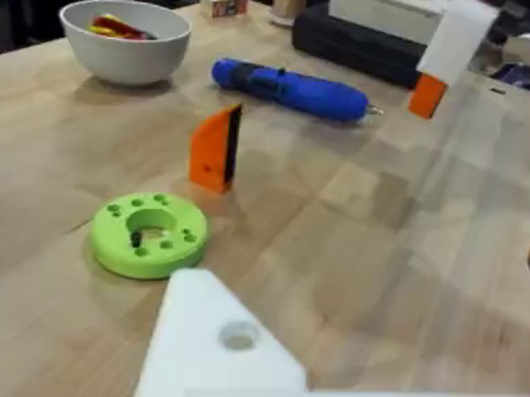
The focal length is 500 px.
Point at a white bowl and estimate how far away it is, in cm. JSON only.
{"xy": [126, 61], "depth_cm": 57.2}
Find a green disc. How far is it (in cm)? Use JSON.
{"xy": [154, 215], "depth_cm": 41.2}
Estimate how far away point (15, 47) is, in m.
2.660
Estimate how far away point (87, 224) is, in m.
0.412
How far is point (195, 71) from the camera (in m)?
0.705
